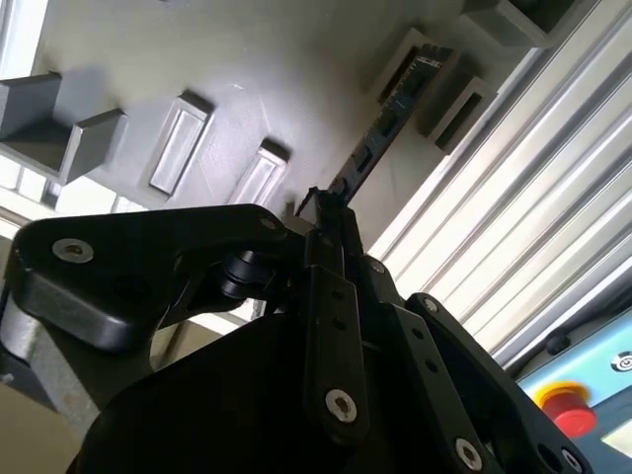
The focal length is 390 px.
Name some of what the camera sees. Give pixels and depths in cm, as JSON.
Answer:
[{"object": "holder tray", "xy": [129, 59], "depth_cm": 19.4}]

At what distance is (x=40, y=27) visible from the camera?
19.2 cm

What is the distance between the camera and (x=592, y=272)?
0.843 feet

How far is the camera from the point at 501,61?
19.2 cm

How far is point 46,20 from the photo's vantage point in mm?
188

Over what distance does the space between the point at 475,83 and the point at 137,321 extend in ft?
0.572

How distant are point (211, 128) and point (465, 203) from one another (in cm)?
15.4

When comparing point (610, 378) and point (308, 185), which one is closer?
point (308, 185)

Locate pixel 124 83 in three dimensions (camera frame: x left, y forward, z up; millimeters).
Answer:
(98, 199, 79)

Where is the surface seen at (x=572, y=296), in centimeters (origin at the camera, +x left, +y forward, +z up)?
(-17.7, 26.6, -4.2)

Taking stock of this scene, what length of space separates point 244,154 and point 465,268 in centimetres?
15.9

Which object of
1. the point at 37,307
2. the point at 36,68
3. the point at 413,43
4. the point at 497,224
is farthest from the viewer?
the point at 497,224

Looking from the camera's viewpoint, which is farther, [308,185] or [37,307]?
[308,185]

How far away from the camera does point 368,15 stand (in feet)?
0.603

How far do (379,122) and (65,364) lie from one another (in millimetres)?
132

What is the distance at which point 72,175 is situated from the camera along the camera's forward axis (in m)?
0.189

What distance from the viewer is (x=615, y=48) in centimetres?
19.5

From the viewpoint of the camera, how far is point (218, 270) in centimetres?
10.3
